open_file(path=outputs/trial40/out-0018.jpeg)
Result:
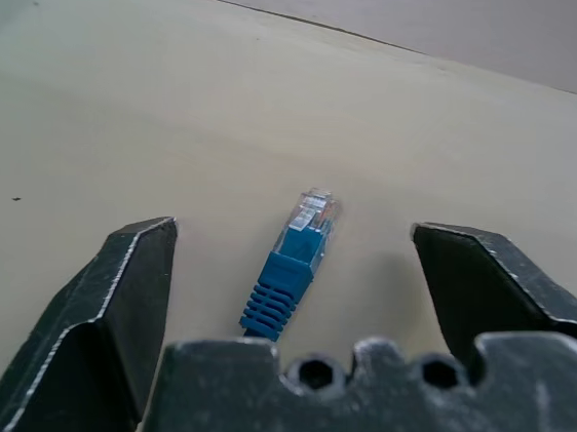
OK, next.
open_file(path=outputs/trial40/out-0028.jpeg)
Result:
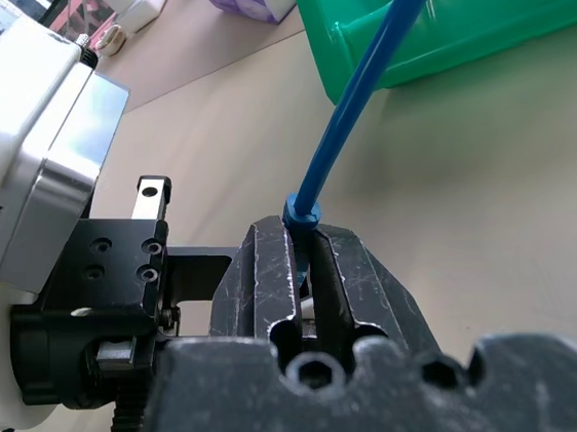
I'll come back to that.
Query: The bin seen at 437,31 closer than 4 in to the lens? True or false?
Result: False
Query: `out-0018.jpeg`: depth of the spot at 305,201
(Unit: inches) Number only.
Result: 4.4
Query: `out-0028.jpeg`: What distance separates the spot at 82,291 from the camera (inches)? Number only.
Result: 4.2
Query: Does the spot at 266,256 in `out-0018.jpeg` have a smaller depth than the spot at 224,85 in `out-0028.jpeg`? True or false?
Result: True
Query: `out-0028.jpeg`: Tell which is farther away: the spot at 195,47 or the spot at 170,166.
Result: spot at 195,47
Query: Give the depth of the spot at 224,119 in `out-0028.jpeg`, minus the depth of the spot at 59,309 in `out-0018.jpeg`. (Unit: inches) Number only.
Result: 8.4
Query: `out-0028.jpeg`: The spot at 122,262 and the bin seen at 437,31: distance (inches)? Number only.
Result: 5.2
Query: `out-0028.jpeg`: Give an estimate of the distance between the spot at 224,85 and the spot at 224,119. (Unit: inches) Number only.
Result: 1.6
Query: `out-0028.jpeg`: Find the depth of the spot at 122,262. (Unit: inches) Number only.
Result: 4.7
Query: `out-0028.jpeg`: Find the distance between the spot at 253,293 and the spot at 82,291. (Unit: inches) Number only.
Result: 2.5
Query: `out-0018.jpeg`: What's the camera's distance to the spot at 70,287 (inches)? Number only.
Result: 2.5
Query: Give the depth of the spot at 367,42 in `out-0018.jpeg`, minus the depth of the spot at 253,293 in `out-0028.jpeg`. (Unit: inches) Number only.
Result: 3.1
